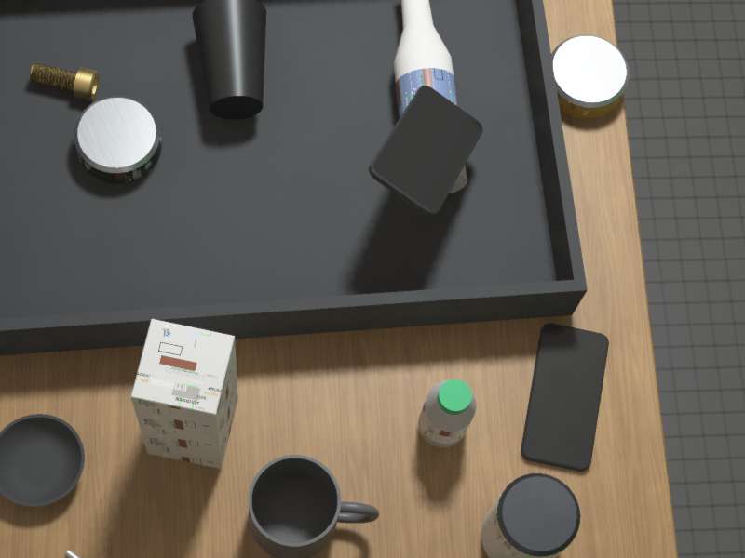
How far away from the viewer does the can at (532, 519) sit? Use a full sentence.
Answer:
The camera depth at the can at (532, 519) is 1.32 metres.
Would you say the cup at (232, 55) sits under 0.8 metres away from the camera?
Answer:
no
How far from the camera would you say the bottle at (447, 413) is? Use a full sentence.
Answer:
From the viewpoint of this photo, the bottle at (447, 413) is 1.37 metres away.
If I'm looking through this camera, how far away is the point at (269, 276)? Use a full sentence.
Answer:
From the look of it, the point at (269, 276) is 1.50 metres from the camera.
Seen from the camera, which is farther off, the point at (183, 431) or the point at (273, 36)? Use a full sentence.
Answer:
Measured from the camera, the farther of the point at (183, 431) and the point at (273, 36) is the point at (273, 36).
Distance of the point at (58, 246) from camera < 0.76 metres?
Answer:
no
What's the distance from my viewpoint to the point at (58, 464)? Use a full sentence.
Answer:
The point at (58, 464) has a depth from the camera of 1.42 metres.
